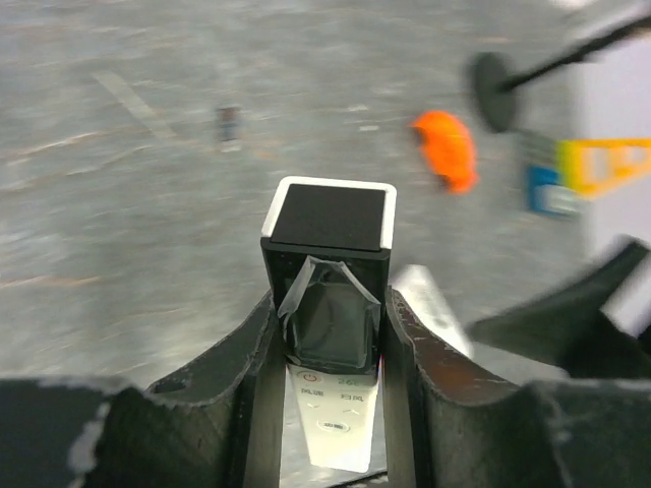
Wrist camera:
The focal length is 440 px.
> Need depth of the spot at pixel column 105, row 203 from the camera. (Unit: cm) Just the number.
31.6
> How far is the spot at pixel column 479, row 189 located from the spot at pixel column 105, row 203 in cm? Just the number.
44.4
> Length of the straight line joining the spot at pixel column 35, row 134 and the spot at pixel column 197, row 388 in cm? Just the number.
29.9
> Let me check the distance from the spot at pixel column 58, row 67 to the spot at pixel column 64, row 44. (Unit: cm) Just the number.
1.8
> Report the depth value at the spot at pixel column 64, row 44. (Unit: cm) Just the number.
31.2
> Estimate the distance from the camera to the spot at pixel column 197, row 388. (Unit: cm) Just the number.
7.1
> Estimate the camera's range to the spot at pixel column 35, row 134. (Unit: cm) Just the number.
29.6
